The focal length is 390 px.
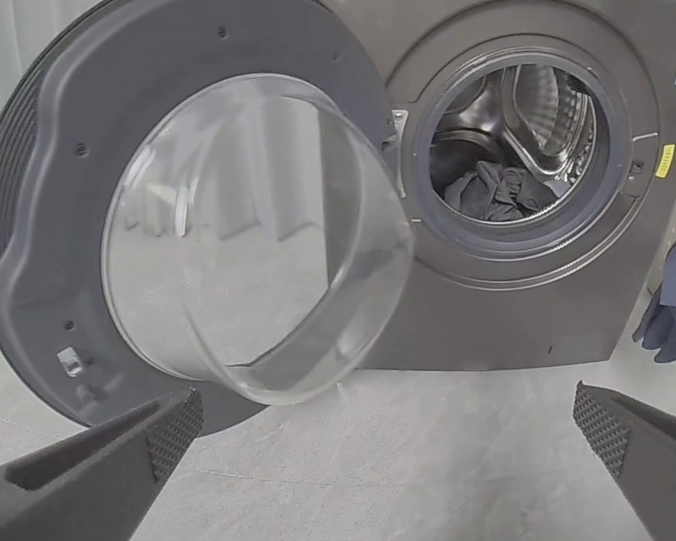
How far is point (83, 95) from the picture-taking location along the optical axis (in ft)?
0.649

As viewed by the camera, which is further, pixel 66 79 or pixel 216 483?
pixel 216 483

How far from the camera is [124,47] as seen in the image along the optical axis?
0.664 ft

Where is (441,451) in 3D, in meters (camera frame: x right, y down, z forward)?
(0.170, 0.319, 0.653)

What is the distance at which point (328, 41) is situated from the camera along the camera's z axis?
323mm

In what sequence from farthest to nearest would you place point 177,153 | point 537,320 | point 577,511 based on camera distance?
point 537,320, point 577,511, point 177,153

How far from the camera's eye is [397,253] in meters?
0.409

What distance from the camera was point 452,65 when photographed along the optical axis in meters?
0.445

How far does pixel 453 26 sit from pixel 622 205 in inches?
15.36

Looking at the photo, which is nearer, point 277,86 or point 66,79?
point 66,79

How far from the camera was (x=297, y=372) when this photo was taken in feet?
1.307

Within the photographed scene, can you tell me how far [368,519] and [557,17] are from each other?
76.0cm

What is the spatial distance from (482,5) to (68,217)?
48.2cm

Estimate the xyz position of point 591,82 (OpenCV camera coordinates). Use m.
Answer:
(0.339, -0.243, 0.421)

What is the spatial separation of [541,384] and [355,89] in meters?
0.683

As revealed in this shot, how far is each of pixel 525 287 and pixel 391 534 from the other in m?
0.445

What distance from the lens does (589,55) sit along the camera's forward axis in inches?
16.05

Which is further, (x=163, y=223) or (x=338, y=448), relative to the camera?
(x=338, y=448)

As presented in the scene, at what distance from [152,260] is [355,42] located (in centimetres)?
27.6

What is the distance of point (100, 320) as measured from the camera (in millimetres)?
267

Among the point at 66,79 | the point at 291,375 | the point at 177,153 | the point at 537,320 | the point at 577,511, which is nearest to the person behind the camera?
the point at 66,79

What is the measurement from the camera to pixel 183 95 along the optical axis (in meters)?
0.248

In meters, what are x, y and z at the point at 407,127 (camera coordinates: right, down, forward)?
(0.091, -0.191, 0.500)
